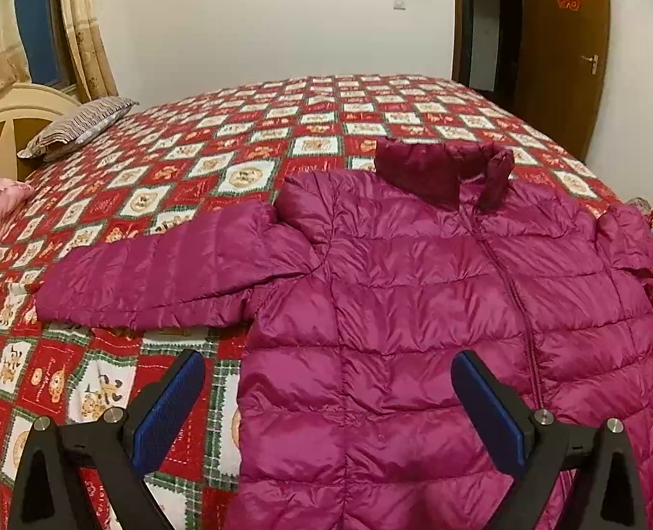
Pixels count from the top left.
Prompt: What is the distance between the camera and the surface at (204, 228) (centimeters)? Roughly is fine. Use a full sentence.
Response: The camera is separated from the surface at (204, 228) by 28 centimeters.

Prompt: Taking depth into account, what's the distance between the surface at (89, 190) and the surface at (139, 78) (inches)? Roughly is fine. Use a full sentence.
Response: In the real scene, the surface at (89, 190) and the surface at (139, 78) are separated by 48 inches, point to point.

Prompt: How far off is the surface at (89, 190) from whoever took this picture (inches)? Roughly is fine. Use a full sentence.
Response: The camera is separated from the surface at (89, 190) by 18 inches.

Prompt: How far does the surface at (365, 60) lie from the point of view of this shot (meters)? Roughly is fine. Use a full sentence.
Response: The camera sees the surface at (365, 60) at a depth of 1.28 meters.

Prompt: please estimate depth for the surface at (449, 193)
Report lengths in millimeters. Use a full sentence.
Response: In this image, the depth of the surface at (449, 193) is roughly 301 millimeters.

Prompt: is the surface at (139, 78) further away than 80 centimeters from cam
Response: Yep

